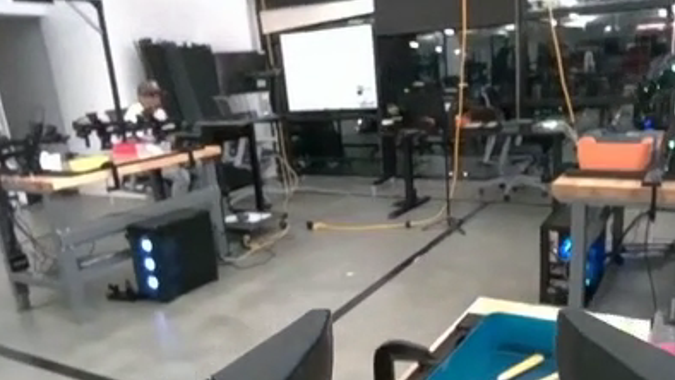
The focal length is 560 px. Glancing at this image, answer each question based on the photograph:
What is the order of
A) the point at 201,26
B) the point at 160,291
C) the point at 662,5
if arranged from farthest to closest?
the point at 201,26, the point at 662,5, the point at 160,291

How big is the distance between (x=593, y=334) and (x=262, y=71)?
4195 millimetres

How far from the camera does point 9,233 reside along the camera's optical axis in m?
3.550

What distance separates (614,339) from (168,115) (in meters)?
3.972

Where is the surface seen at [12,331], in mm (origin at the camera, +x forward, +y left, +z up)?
(3258, 1829, -808)

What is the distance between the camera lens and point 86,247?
3617mm

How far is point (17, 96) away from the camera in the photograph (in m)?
4.897

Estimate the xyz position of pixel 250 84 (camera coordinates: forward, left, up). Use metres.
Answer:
(4.109, 0.600, 0.741)

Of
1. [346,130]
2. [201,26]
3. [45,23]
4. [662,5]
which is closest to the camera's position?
[662,5]

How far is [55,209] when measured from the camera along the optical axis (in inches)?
135.08

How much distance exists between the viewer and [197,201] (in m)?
3.754

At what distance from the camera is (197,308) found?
3.292 metres

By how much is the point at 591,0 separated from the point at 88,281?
4.346 metres

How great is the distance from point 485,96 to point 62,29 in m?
3.555

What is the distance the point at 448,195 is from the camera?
492.9 centimetres

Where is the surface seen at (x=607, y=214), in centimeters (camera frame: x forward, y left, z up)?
(271.4, -138.4, -12.4)

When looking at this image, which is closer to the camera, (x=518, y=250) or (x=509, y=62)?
(x=518, y=250)

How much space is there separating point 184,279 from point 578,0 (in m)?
3.764

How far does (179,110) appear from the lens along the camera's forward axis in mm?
3864

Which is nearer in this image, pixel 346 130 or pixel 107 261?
pixel 107 261

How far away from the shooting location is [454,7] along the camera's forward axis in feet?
16.194

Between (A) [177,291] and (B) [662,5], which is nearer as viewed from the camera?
(A) [177,291]

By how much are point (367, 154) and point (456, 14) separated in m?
1.811
